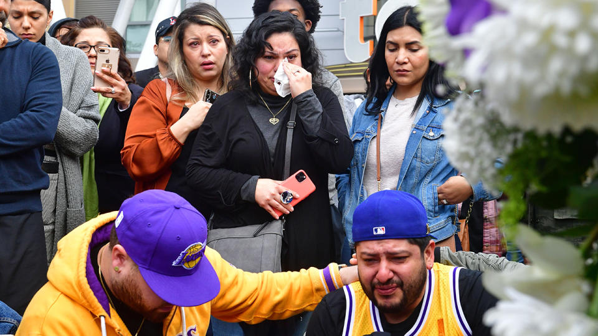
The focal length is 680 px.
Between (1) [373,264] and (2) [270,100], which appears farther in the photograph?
(2) [270,100]

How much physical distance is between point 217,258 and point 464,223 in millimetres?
1607

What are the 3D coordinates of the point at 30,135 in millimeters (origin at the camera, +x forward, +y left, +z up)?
(3123, 1242, 151)

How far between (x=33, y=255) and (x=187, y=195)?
773 millimetres

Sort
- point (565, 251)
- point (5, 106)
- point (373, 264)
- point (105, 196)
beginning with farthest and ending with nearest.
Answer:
point (105, 196) → point (5, 106) → point (373, 264) → point (565, 251)

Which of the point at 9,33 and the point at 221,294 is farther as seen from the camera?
the point at 9,33

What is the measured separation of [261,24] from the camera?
331 cm

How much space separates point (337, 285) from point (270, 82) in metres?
1.03

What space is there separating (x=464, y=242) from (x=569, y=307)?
3.11m

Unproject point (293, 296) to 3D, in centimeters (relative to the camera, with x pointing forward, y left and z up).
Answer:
(286, 3, -54)

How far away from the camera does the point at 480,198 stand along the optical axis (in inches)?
123

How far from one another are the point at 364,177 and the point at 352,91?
4.00 m

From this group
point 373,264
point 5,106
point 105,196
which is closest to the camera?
point 373,264

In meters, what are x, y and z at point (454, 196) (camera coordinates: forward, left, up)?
(3.03, -0.70, -0.13)

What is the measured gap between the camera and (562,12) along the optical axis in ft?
2.11

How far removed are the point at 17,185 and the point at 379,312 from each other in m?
1.76

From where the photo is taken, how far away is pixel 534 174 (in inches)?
32.3

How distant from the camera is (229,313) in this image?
9.50ft

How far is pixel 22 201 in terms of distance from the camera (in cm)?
319

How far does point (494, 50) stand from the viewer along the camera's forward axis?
0.68m

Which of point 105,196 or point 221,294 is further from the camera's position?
point 105,196

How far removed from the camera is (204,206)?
3.34 meters

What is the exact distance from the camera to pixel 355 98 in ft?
16.7
